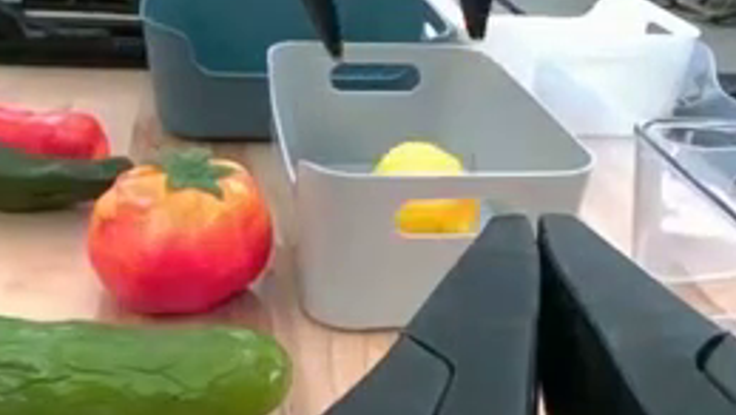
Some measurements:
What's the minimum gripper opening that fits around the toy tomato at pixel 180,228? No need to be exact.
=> 3 in.
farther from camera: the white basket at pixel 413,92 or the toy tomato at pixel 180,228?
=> The white basket.
